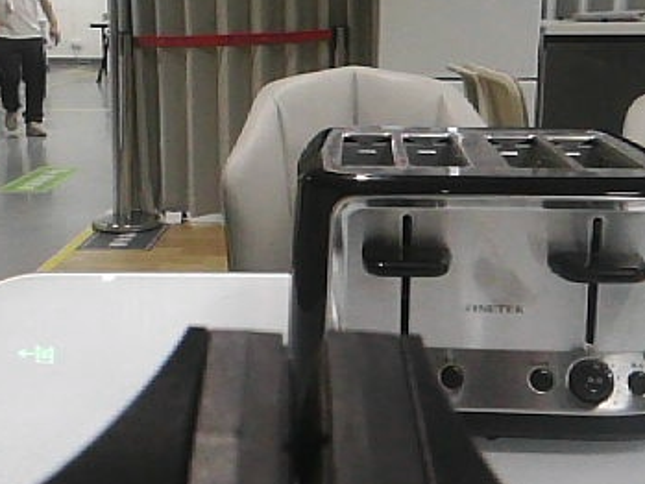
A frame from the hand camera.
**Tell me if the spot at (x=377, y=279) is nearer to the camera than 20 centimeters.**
no

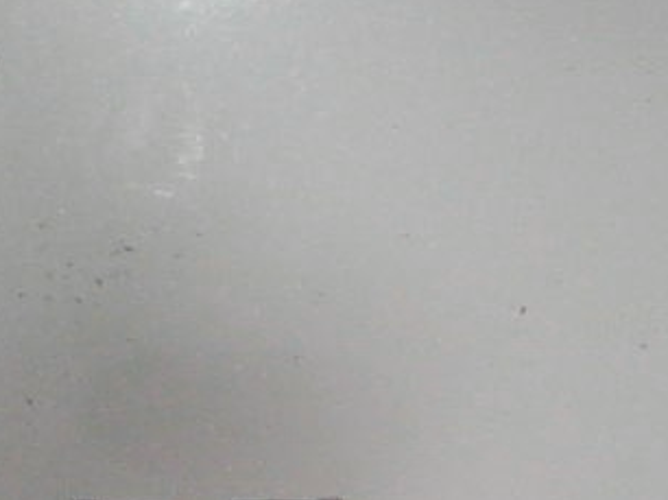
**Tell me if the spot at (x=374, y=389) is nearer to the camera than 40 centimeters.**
yes

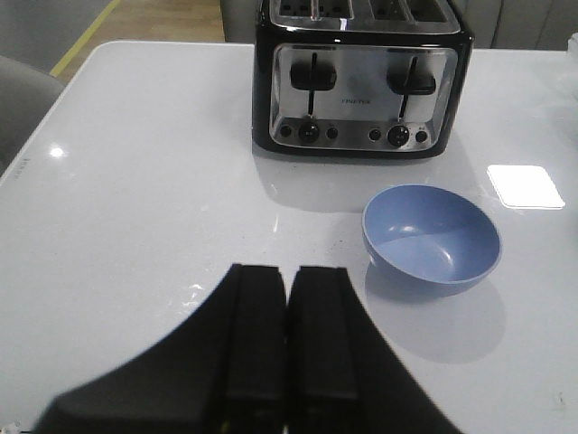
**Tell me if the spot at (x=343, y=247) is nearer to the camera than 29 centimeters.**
no

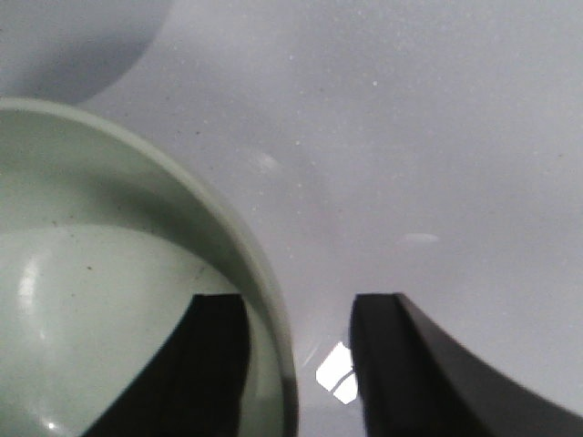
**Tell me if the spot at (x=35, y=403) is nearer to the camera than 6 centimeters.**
no

